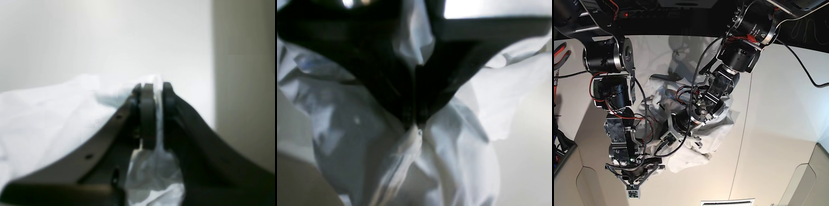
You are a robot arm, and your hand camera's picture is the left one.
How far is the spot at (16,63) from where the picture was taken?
25.5 centimeters
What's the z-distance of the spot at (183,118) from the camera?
7.8 centimeters
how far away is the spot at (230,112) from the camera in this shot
23.1 centimeters
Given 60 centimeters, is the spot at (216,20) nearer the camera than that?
Yes
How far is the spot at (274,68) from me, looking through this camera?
25.8 centimeters
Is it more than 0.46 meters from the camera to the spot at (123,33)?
No
